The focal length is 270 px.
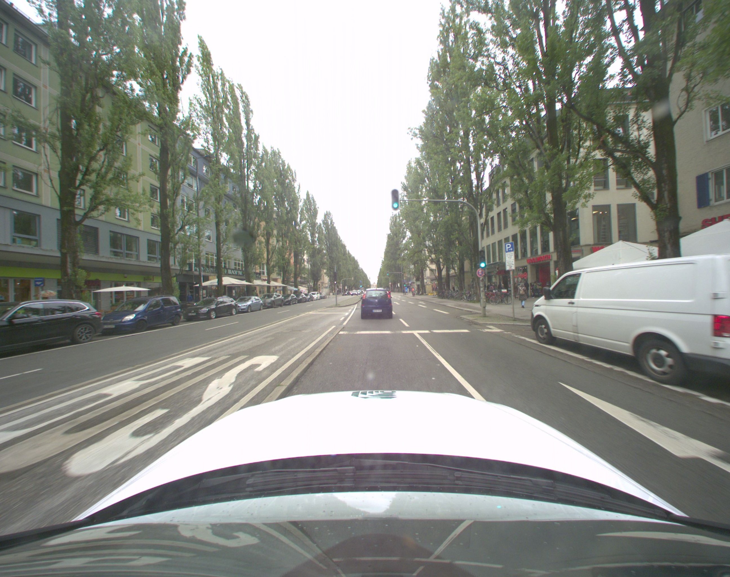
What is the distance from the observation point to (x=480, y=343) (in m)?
7.39

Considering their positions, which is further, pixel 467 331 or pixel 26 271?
pixel 26 271

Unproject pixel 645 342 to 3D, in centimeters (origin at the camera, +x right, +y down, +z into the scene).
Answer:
(455, 90, 452)

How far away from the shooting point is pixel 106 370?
19.3 ft

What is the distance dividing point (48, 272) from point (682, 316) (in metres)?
29.8

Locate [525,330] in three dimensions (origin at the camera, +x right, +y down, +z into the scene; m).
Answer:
(5.52, 1.52, 9.72)

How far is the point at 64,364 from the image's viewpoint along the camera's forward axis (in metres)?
6.80

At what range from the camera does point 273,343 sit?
758 centimetres

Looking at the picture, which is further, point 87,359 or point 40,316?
point 40,316

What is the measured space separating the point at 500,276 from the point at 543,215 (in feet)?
77.2

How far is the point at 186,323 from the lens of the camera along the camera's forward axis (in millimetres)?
16746

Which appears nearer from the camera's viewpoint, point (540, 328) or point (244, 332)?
point (540, 328)

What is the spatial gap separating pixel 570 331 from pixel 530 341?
1.44m

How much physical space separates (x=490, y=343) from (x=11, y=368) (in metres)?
12.1

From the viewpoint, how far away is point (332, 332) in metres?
9.52

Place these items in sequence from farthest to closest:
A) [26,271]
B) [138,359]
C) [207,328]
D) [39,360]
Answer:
[26,271], [207,328], [39,360], [138,359]

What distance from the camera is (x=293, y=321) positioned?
1334 centimetres

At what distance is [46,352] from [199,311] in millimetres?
8921

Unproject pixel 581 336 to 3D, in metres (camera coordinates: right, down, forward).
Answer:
(4.58, 1.06, 5.92)

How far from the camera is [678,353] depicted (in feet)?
13.1

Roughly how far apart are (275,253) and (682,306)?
49.8 m

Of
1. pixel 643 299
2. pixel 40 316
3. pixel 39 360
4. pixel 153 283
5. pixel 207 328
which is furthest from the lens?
pixel 153 283

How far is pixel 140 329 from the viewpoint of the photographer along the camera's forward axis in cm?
1278
